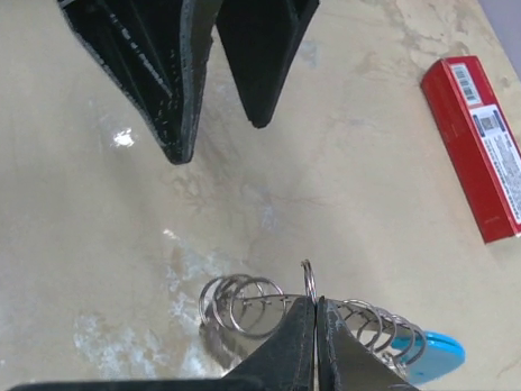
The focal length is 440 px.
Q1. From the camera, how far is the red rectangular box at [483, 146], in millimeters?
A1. Approximately 423 millimeters.

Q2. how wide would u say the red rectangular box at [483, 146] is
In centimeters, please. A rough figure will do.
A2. Probably around 6 centimeters.

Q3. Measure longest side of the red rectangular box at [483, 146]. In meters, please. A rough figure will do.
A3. Around 0.19 meters long.

